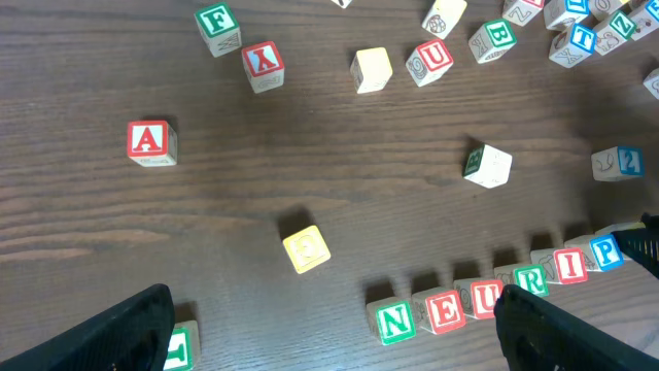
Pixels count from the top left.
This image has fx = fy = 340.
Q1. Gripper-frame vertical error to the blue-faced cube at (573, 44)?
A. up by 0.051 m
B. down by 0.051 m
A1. A. up by 0.051 m

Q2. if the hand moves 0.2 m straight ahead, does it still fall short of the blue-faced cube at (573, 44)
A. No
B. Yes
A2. B. Yes

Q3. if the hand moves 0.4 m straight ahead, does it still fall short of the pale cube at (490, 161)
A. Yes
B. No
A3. B. No

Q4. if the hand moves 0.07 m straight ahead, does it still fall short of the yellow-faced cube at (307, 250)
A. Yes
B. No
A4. A. Yes

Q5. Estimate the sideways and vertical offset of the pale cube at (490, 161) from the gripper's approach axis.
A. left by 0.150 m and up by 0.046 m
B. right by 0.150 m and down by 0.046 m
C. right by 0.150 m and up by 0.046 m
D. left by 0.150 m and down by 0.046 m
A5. B. right by 0.150 m and down by 0.046 m

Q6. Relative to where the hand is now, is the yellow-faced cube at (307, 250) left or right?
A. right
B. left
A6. B. left

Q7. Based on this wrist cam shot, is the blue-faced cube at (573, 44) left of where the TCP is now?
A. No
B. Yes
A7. A. No

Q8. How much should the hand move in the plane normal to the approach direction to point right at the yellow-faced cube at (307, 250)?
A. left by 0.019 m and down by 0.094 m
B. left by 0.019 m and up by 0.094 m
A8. A. left by 0.019 m and down by 0.094 m

